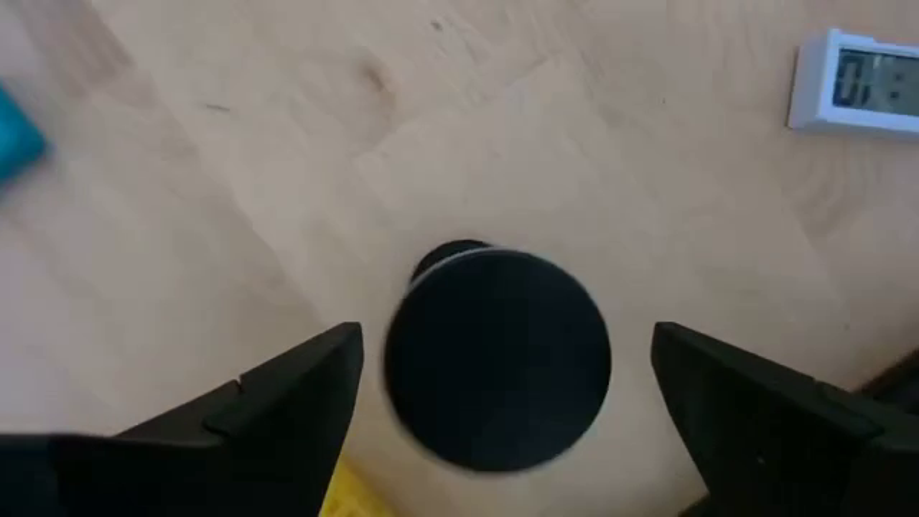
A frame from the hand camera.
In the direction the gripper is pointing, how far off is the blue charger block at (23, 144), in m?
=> About 0.075 m.
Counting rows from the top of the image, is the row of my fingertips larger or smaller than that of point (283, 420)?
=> Smaller.
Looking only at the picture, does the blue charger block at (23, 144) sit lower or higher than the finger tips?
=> Higher.
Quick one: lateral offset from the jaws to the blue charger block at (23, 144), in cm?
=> Left by 16.9 cm.
